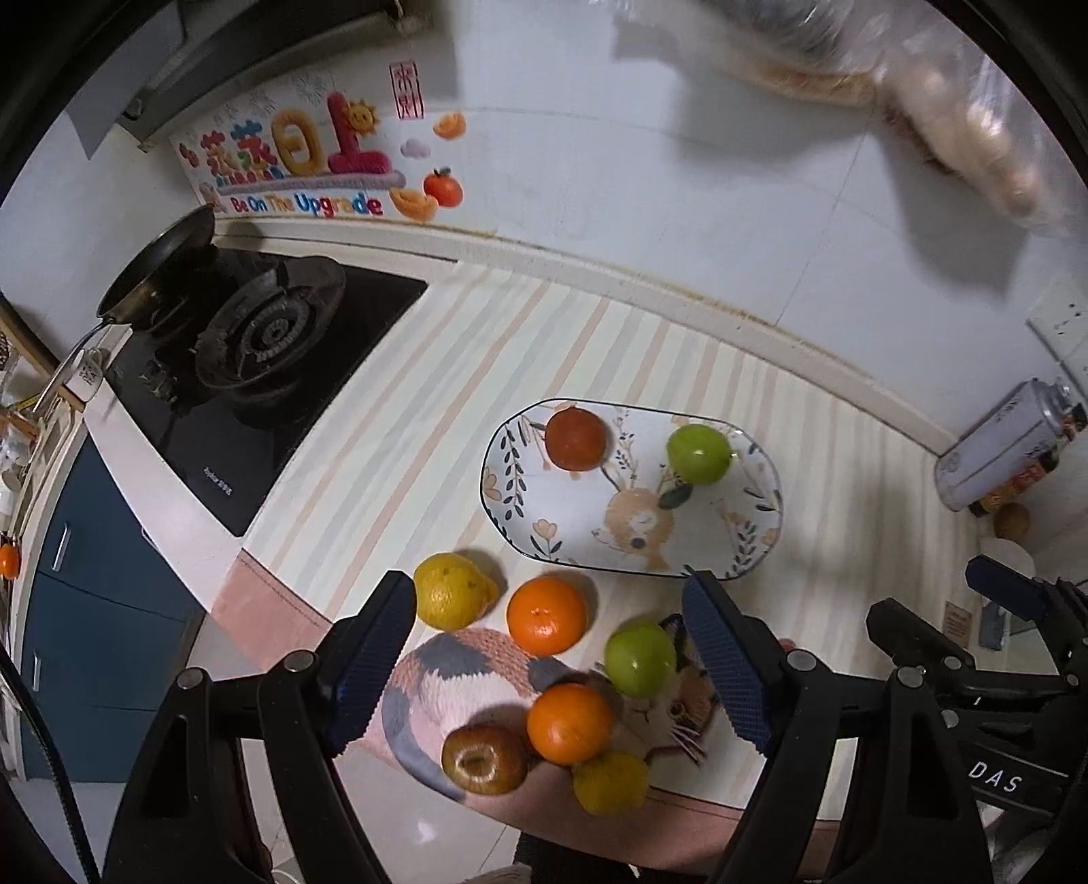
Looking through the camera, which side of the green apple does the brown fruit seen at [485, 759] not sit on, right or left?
right
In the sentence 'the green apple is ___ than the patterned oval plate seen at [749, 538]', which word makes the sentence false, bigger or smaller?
bigger
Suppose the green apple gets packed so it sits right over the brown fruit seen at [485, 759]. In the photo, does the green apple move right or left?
left
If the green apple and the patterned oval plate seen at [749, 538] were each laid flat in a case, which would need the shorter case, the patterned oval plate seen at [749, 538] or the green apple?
the green apple
